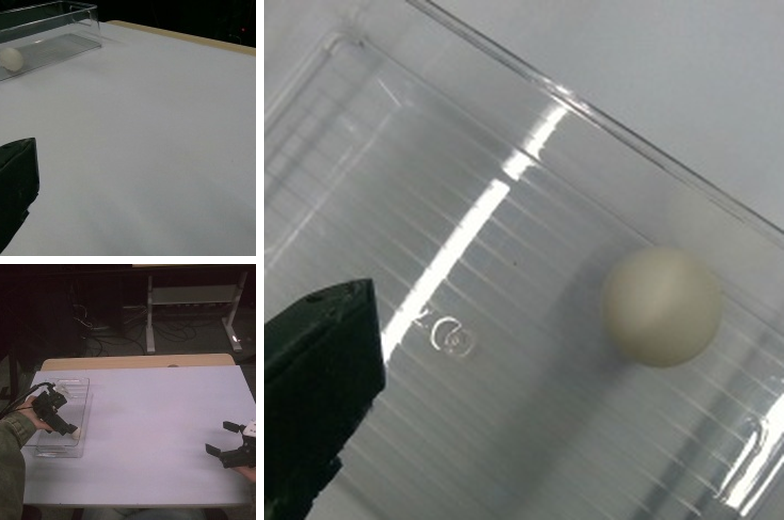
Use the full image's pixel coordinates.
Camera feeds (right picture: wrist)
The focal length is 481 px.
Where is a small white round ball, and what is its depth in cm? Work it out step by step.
Position in the image: (663, 306)
Edges: (603, 307), (721, 307)
Size in pixels = 721 - 603 = 118 px
Actual size ~ 3.9 cm
Distance = focal length * actual size / size in pixels = 481 * 3.9 / 118 = 15.9 cm
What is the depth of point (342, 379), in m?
0.074
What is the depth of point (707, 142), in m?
0.193
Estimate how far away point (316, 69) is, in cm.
21.2
